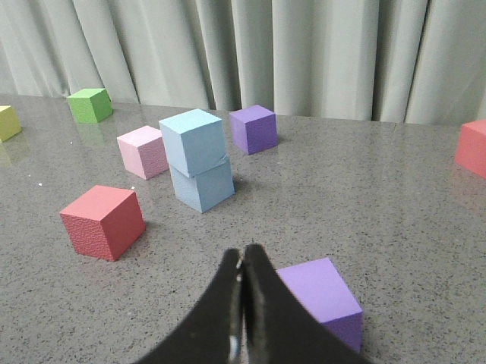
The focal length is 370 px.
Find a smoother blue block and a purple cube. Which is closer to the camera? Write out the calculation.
Smoother blue block: at (193, 136), depth ≈ 45.0 cm
Purple cube: at (254, 123), depth ≈ 61.5 cm
Depths: 45.0 < 61.5
Answer: smoother blue block
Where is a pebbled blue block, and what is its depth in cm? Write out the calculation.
Location: (201, 191)
Endpoints: (174, 190), (232, 182)
Size in the image = √((232 − 174)² + (190 − 182)²) = 59 px
True size ≈ 8.2 cm
Distance from the camera = focal length × true size ÷ size in the image = 370 × 8.2 ÷ 59 = 51.4 cm
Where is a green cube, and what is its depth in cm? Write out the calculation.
Location: (89, 104)
Endpoints: (72, 113), (108, 98)
Size in the image = √((108 − 72)² + (113 − 98)²) = 39 px
True size ≈ 8.6 cm
Distance from the camera = focal length × true size ÷ size in the image = 370 × 8.6 ÷ 39 = 81.6 cm
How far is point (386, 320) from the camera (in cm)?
33.3
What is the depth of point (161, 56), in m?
0.839
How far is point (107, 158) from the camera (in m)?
0.683
